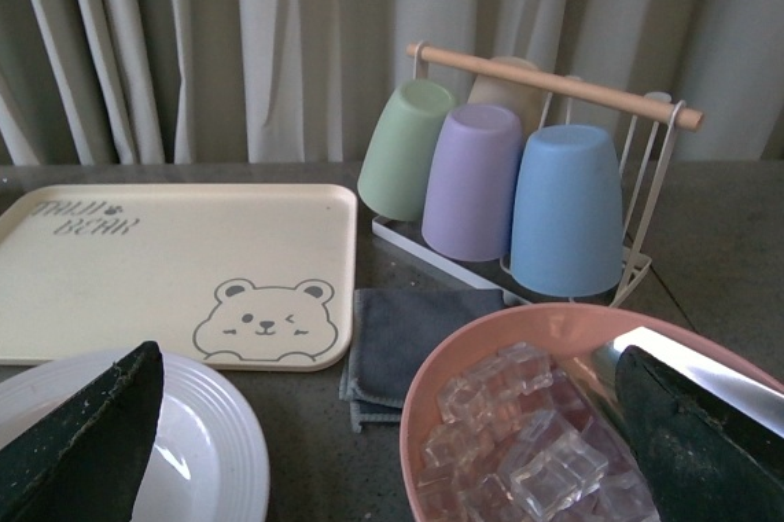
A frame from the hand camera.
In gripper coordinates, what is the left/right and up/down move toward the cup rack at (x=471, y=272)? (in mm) It's 99 millimeters right and 191 millimeters down.
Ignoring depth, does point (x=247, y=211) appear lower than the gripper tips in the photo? No.
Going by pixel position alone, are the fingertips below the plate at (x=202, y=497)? No.
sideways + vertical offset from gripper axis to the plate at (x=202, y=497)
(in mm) You'd move 89 millimeters left and 211 millimeters down.
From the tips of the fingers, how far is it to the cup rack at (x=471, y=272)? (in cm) 38.1 centimeters from the fingertips.
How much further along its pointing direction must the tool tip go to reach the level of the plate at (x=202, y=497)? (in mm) About 116 millimeters.
